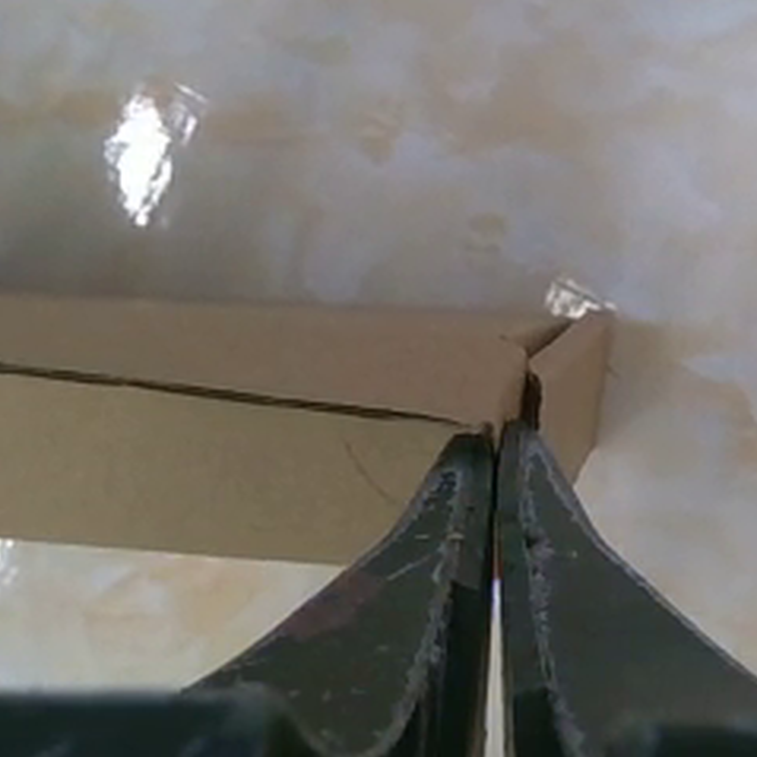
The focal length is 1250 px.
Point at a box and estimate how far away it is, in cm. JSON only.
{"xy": [80, 422], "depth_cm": 15.8}
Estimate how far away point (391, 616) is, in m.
0.090
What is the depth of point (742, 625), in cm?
22.8
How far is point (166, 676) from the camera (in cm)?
24.5
